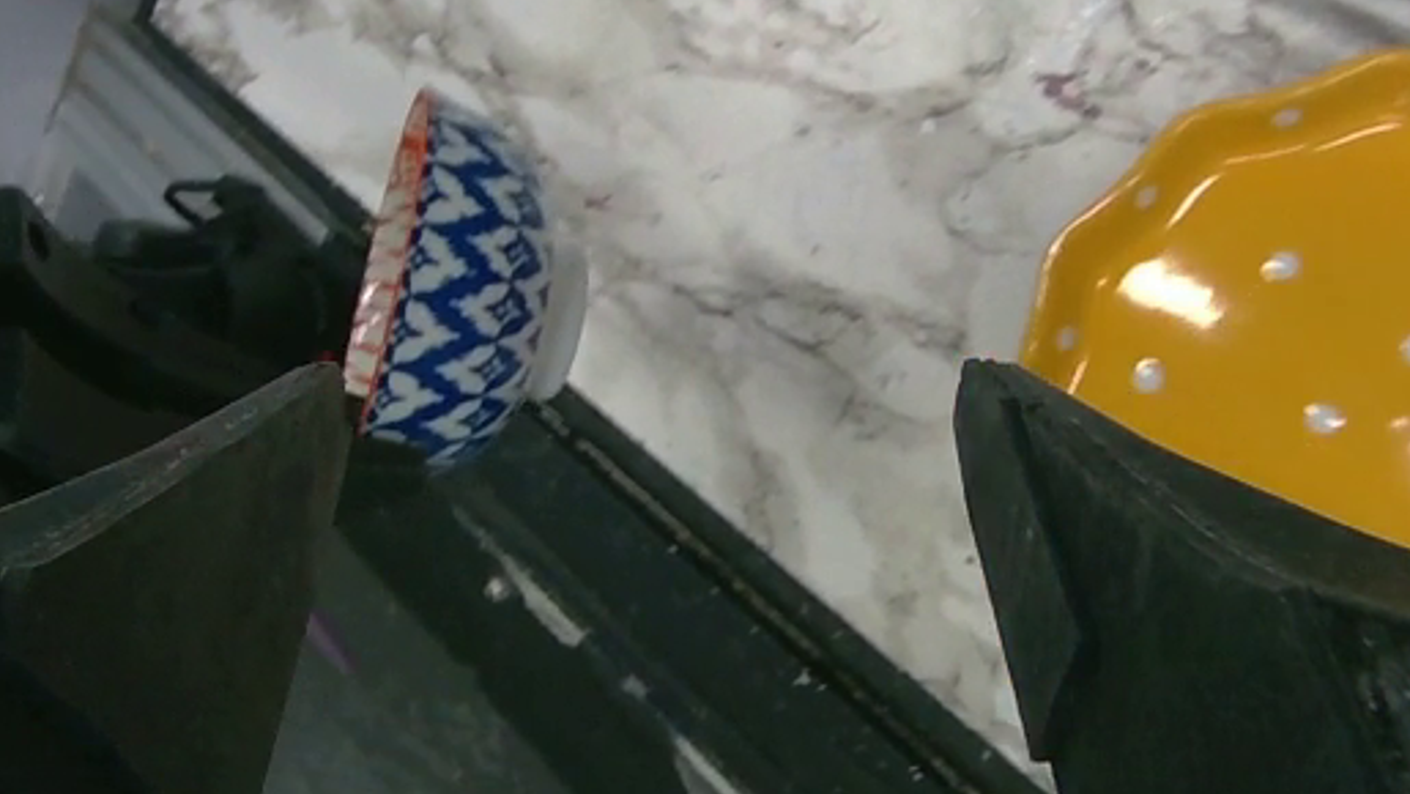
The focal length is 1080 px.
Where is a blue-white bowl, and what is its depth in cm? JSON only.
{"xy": [475, 297], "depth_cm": 26.6}
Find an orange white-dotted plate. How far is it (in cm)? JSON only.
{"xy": [1312, 297], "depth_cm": 28.8}
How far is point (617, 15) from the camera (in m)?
0.473
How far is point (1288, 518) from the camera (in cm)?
8.8
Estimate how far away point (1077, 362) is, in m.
0.314
